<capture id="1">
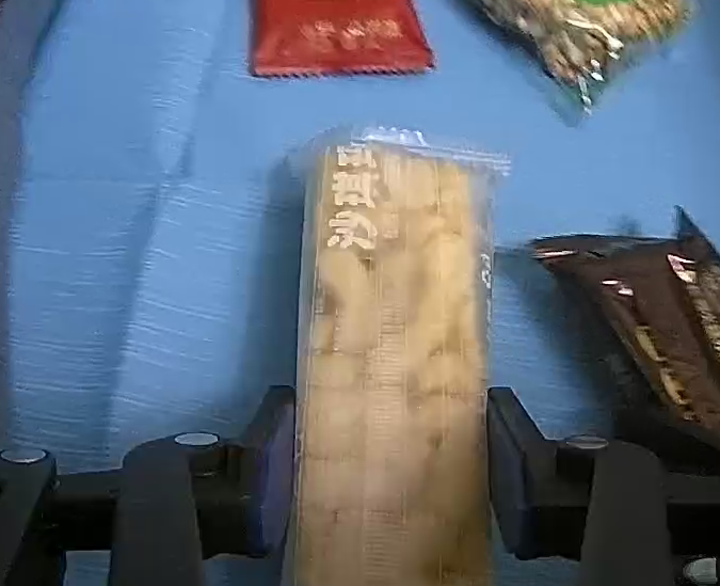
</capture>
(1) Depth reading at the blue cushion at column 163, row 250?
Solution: Along the camera's viewing axis, the blue cushion at column 163, row 250 is 0.199 m out.
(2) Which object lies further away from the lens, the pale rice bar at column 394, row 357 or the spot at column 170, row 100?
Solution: Of the pale rice bar at column 394, row 357 and the spot at column 170, row 100, the one with the larger depth is the spot at column 170, row 100.
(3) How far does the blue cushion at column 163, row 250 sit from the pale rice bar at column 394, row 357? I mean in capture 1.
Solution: Going straight from the pale rice bar at column 394, row 357 to the blue cushion at column 163, row 250 covers 0.078 m.
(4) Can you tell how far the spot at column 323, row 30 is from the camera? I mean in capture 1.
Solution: In camera coordinates, the spot at column 323, row 30 has a depth of 0.240 m.
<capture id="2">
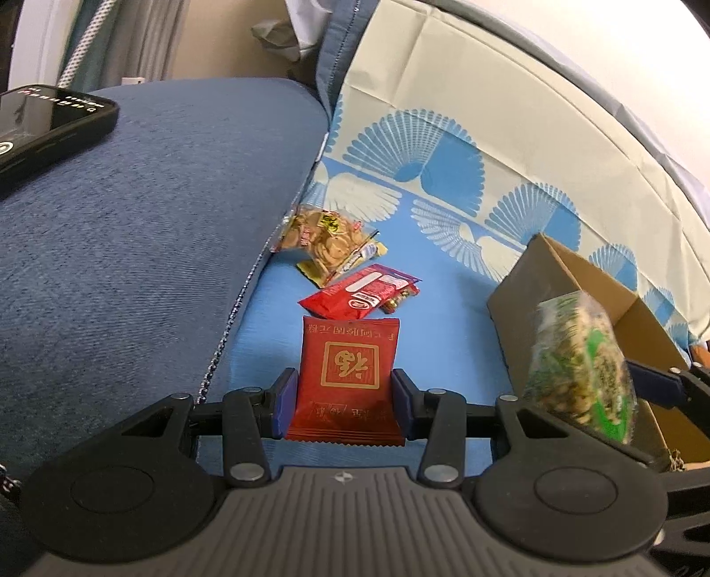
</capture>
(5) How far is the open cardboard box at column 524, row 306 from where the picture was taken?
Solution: From where the picture was taken, the open cardboard box at column 524, row 306 is about 0.362 m away.
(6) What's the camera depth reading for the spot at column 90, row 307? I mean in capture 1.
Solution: The spot at column 90, row 307 is at a depth of 0.194 m.
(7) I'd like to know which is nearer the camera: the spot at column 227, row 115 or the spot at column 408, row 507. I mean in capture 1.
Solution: Of the spot at column 227, row 115 and the spot at column 408, row 507, the shallower in depth is the spot at column 408, row 507.
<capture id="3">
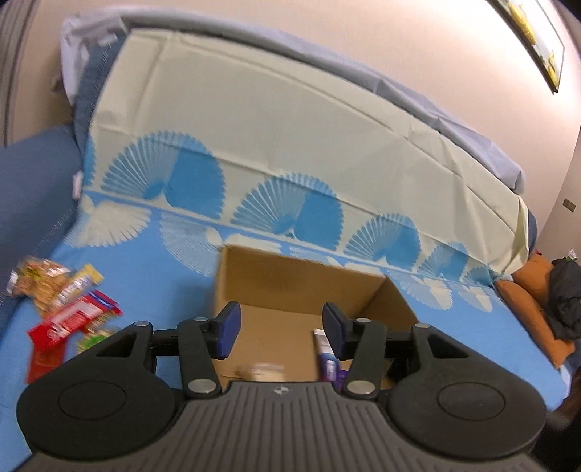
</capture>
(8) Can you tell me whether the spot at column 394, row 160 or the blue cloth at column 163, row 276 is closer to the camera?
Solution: From the camera's viewpoint, the closer of the spot at column 394, row 160 and the blue cloth at column 163, row 276 is the blue cloth at column 163, row 276.
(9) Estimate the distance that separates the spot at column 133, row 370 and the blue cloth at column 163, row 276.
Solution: Measured in 3D, the distance from the spot at column 133, row 370 to the blue cloth at column 163, row 276 is 0.408 m.
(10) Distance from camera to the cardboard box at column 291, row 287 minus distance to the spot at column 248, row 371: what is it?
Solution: The front-to-back separation from the spot at column 248, row 371 back to the cardboard box at column 291, row 287 is 0.101 m.
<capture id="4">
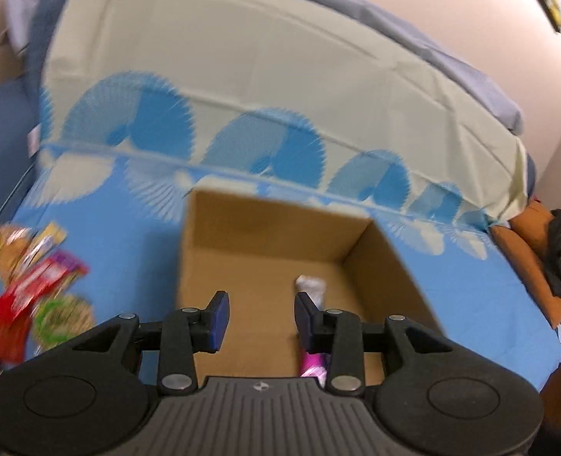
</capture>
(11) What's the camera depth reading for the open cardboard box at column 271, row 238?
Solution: The z-distance from the camera to the open cardboard box at column 271, row 238 is 0.410 m.
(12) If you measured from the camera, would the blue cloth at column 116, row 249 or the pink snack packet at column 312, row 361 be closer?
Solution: Depth-wise, of the blue cloth at column 116, row 249 and the pink snack packet at column 312, row 361, the nearer is the pink snack packet.
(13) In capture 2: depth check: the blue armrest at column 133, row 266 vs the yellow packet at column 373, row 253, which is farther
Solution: Of the pair the blue armrest at column 133, row 266 and the yellow packet at column 373, row 253, the one farther out is the yellow packet.
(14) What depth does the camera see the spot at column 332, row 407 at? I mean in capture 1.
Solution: In camera coordinates, the spot at column 332, row 407 has a depth of 0.147 m.
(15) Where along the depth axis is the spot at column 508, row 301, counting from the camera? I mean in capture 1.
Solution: The spot at column 508, row 301 lies at roughly 0.212 m from the camera.
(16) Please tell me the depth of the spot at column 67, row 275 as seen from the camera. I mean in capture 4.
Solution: Seen from the camera, the spot at column 67, row 275 lies at a depth of 0.284 m.
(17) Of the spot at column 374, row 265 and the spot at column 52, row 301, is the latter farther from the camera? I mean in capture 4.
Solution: No.
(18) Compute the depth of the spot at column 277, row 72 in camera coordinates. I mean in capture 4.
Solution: The spot at column 277, row 72 has a depth from the camera of 0.511 m.
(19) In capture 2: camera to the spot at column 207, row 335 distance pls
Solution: Measured from the camera, the spot at column 207, row 335 is 0.163 m away.
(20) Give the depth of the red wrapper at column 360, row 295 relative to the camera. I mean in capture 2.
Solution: The camera is separated from the red wrapper at column 360, row 295 by 0.326 m.
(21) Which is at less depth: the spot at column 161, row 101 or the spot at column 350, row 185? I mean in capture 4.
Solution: Of the spot at column 161, row 101 and the spot at column 350, row 185, the one in front from the camera's view is the spot at column 161, row 101.
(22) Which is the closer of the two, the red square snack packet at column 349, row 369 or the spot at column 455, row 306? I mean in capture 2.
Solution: Between the red square snack packet at column 349, row 369 and the spot at column 455, row 306, the one closer to the camera is the red square snack packet at column 349, row 369.
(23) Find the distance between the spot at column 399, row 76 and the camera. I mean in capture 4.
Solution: From the lens, the spot at column 399, row 76 is about 0.592 m away.
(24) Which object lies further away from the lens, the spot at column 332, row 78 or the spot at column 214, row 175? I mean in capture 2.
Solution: For the spot at column 332, row 78 versus the spot at column 214, row 175, the deeper object is the spot at column 332, row 78.
